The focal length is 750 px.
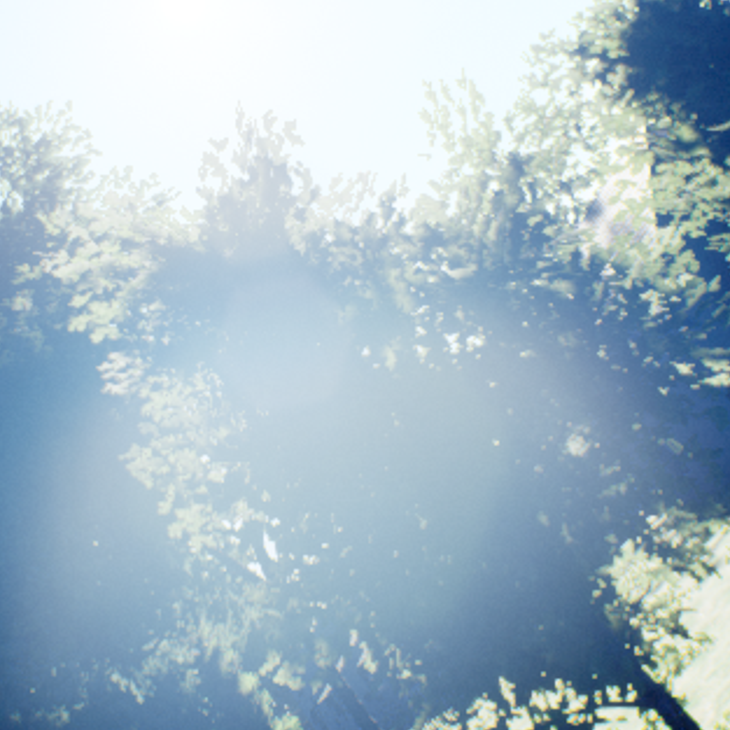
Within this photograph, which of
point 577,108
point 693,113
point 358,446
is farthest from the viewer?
point 577,108

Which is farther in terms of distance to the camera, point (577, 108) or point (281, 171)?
point (577, 108)

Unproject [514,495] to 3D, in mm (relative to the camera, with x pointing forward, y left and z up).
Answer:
(5460, -972, -850)

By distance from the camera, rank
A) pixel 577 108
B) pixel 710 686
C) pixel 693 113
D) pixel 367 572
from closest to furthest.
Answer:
pixel 367 572 → pixel 693 113 → pixel 710 686 → pixel 577 108

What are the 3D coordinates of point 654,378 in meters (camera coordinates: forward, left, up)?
(5.54, -1.95, -0.05)

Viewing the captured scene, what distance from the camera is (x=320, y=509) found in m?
5.40

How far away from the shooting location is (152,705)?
63.6 meters

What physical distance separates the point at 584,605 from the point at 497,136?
354 centimetres

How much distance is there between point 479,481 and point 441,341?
972 millimetres

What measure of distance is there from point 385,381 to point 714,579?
1599 cm

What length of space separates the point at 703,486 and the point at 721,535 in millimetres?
9286

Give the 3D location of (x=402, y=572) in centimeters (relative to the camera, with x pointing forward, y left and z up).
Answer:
(548, -21, -139)

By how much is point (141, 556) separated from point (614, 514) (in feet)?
92.2

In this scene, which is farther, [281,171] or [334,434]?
[281,171]

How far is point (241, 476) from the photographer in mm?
6339

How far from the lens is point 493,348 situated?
6.00 meters

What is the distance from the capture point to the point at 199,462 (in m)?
6.36

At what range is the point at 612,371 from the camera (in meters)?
6.04

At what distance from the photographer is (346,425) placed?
5.84 m

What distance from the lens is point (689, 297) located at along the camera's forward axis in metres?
5.20

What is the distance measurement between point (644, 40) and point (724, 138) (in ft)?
5.74

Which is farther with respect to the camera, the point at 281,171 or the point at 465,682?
the point at 281,171

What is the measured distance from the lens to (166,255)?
250 inches
